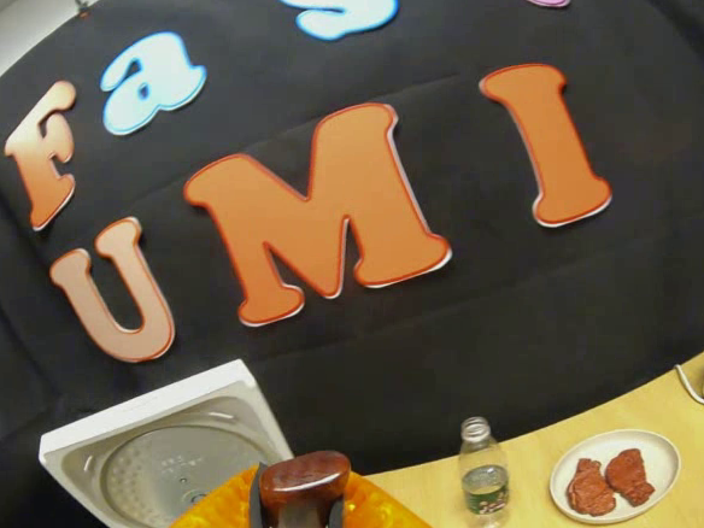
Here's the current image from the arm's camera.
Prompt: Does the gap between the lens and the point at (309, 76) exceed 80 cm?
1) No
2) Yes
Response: 1

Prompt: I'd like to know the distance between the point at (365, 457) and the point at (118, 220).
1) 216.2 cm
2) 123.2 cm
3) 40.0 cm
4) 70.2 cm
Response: 4

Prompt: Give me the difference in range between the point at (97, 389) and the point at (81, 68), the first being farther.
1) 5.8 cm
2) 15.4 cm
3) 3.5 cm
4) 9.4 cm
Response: 2

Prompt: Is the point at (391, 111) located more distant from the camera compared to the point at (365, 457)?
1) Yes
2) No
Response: 2

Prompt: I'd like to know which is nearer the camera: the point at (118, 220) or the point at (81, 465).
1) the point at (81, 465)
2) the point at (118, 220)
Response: 1

